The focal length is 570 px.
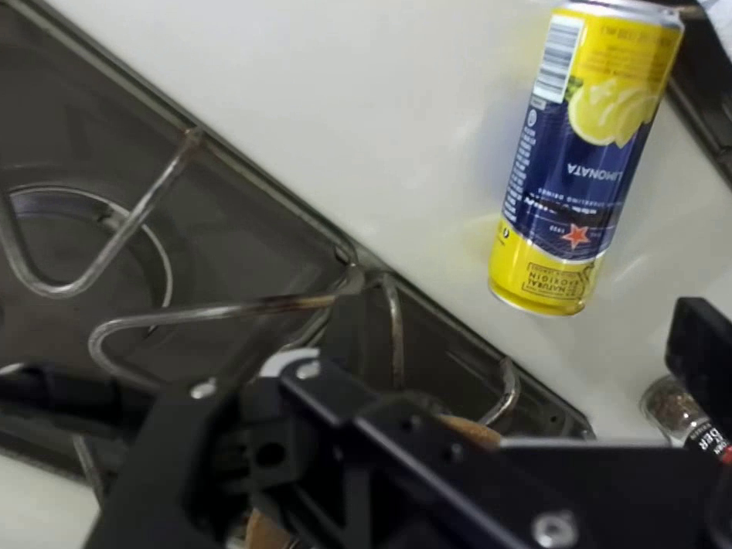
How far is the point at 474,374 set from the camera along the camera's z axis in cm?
36.5

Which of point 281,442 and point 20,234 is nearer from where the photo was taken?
point 281,442

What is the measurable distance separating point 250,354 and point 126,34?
0.570 ft

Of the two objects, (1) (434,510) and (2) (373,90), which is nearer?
(1) (434,510)

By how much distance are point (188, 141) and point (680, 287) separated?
312 mm

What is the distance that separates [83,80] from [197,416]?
217 millimetres

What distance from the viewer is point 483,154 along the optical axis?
30.1 centimetres

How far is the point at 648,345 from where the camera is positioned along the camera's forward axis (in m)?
0.378

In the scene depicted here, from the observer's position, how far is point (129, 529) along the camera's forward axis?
0.248 ft

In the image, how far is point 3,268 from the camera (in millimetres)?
293

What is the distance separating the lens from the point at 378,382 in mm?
354

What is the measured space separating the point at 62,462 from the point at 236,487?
0.991ft

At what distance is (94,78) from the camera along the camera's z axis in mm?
261

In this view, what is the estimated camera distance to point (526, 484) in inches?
2.90

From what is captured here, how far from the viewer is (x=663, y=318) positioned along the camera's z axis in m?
0.369

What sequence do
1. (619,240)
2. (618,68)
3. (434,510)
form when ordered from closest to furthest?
(434,510)
(618,68)
(619,240)

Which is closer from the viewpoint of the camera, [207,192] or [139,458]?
[139,458]

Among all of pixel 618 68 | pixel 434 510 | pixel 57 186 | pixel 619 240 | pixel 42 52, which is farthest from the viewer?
pixel 619 240

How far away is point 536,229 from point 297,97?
0.131 meters

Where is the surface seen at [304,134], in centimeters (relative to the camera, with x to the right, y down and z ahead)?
(-2.9, -6.9, 28.4)

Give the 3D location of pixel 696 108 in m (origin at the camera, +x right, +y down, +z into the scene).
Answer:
(0.185, -0.093, 0.304)

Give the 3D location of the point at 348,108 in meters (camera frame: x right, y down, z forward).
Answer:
(-0.008, -0.081, 0.281)

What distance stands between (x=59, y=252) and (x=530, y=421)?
30.4cm
